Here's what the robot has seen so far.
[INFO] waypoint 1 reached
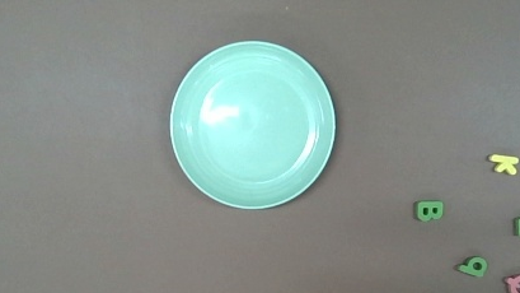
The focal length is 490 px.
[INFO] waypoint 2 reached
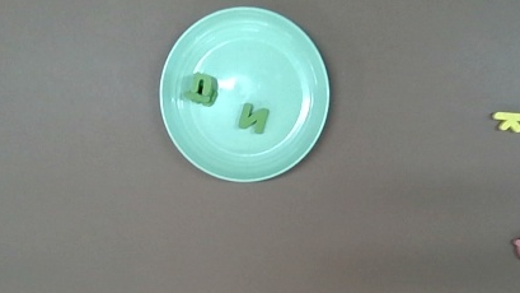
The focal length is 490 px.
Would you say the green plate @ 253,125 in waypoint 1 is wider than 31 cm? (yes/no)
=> no
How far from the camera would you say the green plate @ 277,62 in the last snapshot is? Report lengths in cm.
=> 58.5
